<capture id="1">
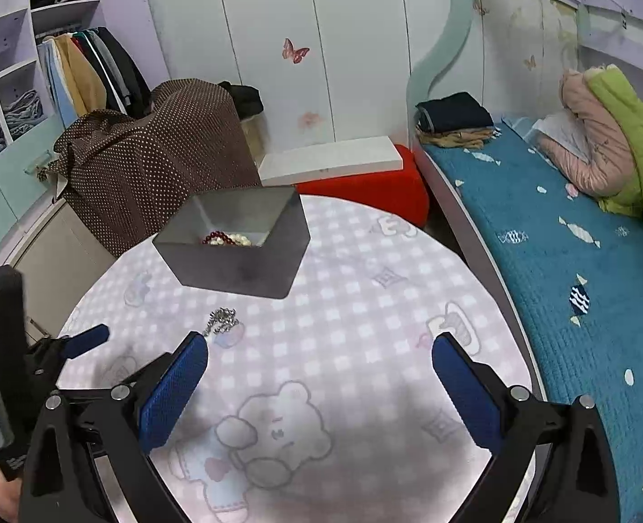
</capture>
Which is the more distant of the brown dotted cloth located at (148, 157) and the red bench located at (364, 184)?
the red bench
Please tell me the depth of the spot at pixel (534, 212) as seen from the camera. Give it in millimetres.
The spot at pixel (534, 212) sits about 667 millimetres away.
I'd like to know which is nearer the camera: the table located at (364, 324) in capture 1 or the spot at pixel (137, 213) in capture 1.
It's the table located at (364, 324) in capture 1.
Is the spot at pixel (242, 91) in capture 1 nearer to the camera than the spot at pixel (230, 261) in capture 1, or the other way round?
Closer: the spot at pixel (230, 261) in capture 1
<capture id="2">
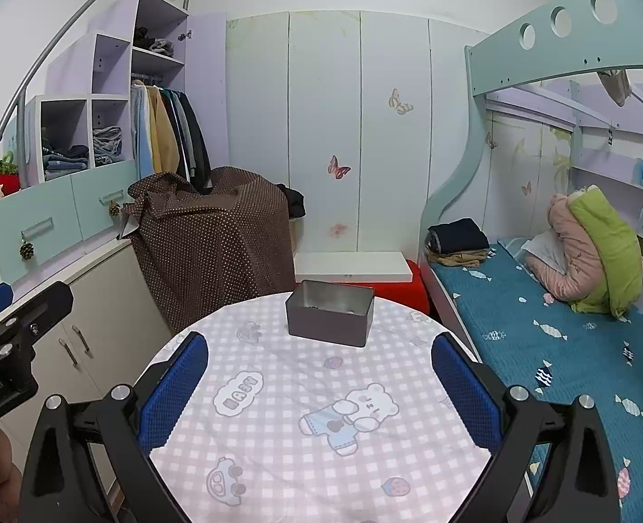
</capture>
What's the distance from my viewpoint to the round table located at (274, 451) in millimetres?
Roughly 282 millimetres.
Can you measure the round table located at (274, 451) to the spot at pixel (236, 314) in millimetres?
That's roughly 324 millimetres.
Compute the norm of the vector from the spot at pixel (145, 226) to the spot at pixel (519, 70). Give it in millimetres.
roughly 1592 millimetres
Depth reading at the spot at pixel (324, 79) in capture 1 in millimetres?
Maybe 1083 millimetres.
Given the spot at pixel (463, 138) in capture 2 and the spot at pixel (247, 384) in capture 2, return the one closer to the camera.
That's the spot at pixel (247, 384) in capture 2.
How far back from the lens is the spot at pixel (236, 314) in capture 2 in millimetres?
Approximately 557 millimetres.
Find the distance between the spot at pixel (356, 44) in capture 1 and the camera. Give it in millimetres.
It's 951 millimetres away.
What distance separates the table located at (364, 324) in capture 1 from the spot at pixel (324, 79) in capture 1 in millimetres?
Approximately 1229 millimetres.
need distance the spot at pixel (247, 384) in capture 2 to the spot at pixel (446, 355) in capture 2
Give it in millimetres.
Straight line: 366 millimetres.
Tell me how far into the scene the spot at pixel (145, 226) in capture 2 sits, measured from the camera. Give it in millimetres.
It's roughly 881 millimetres from the lens.
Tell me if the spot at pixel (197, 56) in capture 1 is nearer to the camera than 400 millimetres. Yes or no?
no
